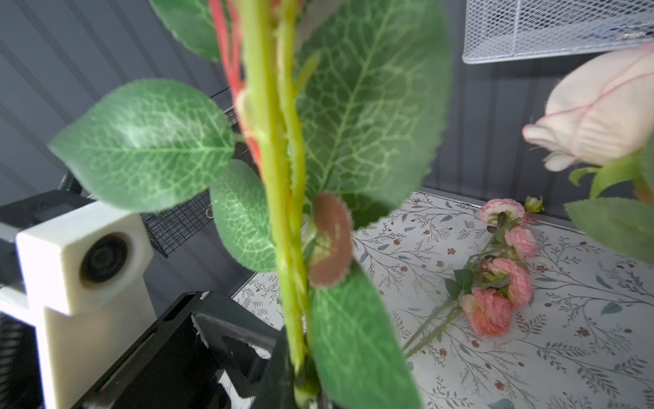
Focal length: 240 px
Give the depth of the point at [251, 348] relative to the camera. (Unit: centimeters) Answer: 15.6 cm.
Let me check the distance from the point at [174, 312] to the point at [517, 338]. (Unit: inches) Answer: 20.1 in.
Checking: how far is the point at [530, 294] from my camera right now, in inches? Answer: 16.8 in.
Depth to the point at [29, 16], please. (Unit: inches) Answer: 12.7 in.
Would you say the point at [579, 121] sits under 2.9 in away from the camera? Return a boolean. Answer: False
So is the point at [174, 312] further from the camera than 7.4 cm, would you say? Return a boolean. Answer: True
